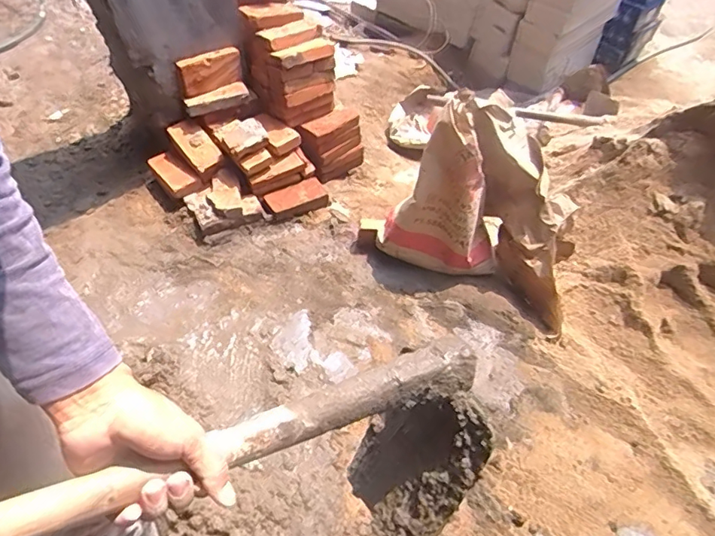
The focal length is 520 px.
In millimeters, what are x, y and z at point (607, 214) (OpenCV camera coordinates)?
(804, -170, 1656)

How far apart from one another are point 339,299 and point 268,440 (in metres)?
0.97

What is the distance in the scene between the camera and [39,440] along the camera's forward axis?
483 millimetres

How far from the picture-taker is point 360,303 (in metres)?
1.41

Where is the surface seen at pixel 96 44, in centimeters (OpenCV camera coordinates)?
(-120.1, -102.7, 237.3)

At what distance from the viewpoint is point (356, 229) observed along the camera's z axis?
1566mm

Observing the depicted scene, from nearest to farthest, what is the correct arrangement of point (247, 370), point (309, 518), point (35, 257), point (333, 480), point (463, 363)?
1. point (35, 257)
2. point (463, 363)
3. point (309, 518)
4. point (333, 480)
5. point (247, 370)

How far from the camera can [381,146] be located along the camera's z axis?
1.95 meters

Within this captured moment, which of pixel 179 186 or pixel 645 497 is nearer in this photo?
pixel 645 497

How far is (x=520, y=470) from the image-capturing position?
1.12m

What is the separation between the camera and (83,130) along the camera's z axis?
1847mm

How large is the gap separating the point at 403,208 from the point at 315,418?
98.8 centimetres

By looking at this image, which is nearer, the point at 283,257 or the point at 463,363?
the point at 463,363

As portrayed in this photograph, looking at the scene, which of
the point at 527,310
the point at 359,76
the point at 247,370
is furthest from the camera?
the point at 359,76

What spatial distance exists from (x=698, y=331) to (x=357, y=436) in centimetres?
109.5

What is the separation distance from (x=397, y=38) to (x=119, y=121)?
1.38 meters

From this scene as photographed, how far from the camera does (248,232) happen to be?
59.48 inches

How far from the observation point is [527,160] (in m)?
1.32

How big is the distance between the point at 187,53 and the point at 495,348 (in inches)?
44.91

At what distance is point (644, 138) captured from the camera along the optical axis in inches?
63.89

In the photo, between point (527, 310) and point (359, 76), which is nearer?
point (527, 310)

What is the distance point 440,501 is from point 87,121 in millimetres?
1847

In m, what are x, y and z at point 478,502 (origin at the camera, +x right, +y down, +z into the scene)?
(0.249, 0.483, 1.061)
